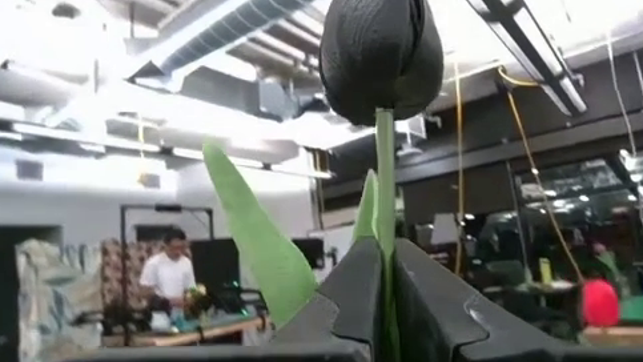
Input: How much extra distance from the camera does the surface at [92, 208] have compared with the black-headed artificial tulip at [380, 35]? Round it.
Output: 4.3 m.
Input: How far does the surface at [424, 161] lie from the point of view of this shot? Round it.
Output: 5.3 m.
Input: What's the camera's distance to the surface at [617, 101]? Round it.
Output: 4.1 m.
Input: What is the direct line distance between the surface at [513, 260] and the black-headed artificial tulip at [380, 35]? Round it.
Output: 4.9 m.
